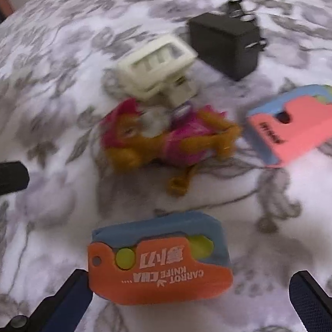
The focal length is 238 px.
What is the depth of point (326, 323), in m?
0.069
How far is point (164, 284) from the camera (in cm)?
9.5
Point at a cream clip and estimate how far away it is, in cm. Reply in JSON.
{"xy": [156, 67], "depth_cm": 13.9}
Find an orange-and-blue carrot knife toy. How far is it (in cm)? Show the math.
Position in the image: (160, 262)
Edge pixels: (152, 219), (164, 303)
Size in pixels = √((164 − 152)² + (303 − 219)²) = 85 px
Physical size ≈ 3.8 cm
Depth = focal length × physical size ÷ size in pixels = 238 × 3.8 ÷ 85 = 10.6 cm
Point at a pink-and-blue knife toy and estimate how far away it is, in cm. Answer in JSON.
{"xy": [297, 127], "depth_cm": 12.1}
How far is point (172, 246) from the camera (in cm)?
9.9
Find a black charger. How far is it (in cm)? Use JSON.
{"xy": [226, 40], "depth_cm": 12.9}
